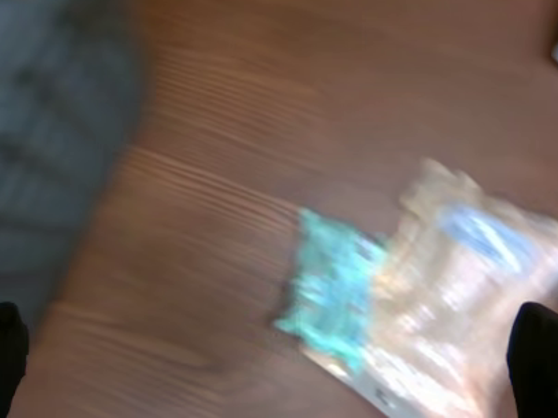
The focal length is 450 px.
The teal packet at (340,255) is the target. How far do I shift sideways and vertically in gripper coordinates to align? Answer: right: 8 centimetres and down: 17 centimetres
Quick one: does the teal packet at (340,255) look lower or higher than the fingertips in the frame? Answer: higher
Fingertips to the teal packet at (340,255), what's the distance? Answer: 32 centimetres
